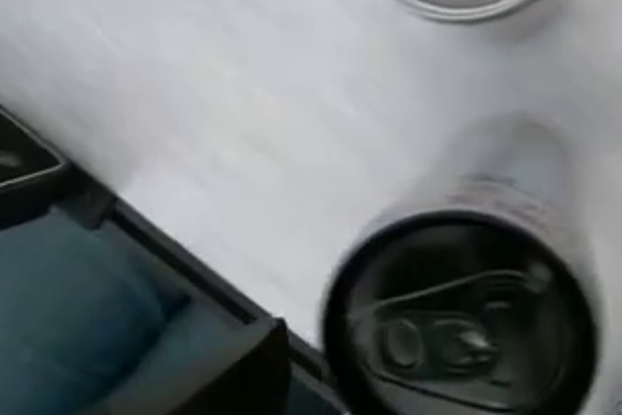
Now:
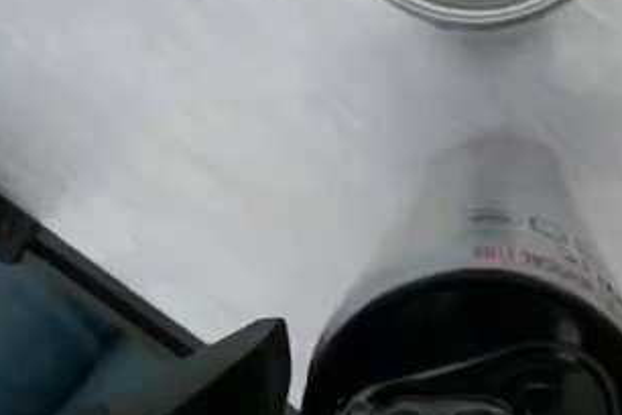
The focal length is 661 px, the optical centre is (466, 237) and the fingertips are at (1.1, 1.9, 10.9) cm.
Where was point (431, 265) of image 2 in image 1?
[419, 208]
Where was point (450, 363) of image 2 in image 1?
[433, 285]
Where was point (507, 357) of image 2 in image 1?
[477, 281]
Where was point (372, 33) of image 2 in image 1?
[400, 27]
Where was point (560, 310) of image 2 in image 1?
[520, 245]
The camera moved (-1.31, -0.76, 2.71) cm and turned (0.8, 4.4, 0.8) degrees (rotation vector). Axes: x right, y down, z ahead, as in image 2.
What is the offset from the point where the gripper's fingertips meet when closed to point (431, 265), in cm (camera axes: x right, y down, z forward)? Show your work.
Same point in image 1: (419, 208)
Lens distortion: small
Without the rotation = (419, 208) rotated by (-0.8, -4.4, -0.8) degrees = (367, 218)
Parallax in x = 367 - 431 = -64 px
Pixels from centre = 367 - 466 = -99 px
Depth = (focal length * move right - pixels from centre * move ahead) / parallax = (661 * (-1.31) - (-99) * 2.71) / (-64) = (-865.91 - (-268.29)) / (-64) = -597.62 / (-64) = 9.3 cm
Right of the camera = (x - centre x) * depth / focal length = (431 - 466) * 9.3 / 661 = -0.5 cm
Down from the camera = (y - centre y) * depth / focal length = (265 - 237) * 9.3 / 661 = 0.4 cm
Offset = (right, down, depth) - fingertips = (-0.5, 0.4, 9.3) - (1.1, 1.9, 10.9) = (-1.6, -1.5, -1.6) cm
Between the fingers? no
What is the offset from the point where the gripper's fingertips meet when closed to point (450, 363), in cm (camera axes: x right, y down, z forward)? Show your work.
Same point in image 1: (433, 285)
Lens distortion: small
Without the rotation = (433, 285) rotated by (-0.8, -4.4, -0.8) degrees = (382, 295)
Parallax in x = 382 - 450 = -68 px
Pixels from centre = 382 - 466 = -84 px
Depth = (focal length * move right - pixels from centre * move ahead) / parallax = (661 * (-1.31) - (-84) * 2.71) / (-68) = (-865.91 - (-227.64)) / (-68) = -638.27 / (-68) = 9.4 cm
Right of the camera = (x - centre x) * depth / focal length = (450 - 466) * 9.4 / 661 = -0.2 cm
Down from the camera = (y - centre y) * depth / focal length = (363 - 237) * 9.4 / 661 = 1.8 cm
Offset = (right, down, depth) - fingertips = (-0.2, 1.8, 9.4) - (1.1, 1.9, 10.9) = (-1.3, -0.1, -1.5) cm
Between the fingers? yes
